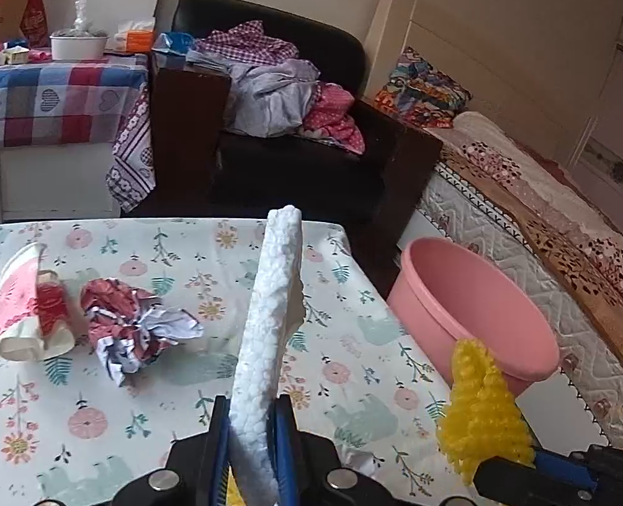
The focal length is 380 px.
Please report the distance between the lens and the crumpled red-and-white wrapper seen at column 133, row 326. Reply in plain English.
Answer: Maybe 0.214 m.
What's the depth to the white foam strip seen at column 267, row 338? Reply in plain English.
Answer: 0.111 m, roughly.
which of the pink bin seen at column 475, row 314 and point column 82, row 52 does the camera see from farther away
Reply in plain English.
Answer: Point column 82, row 52 is the farther one.
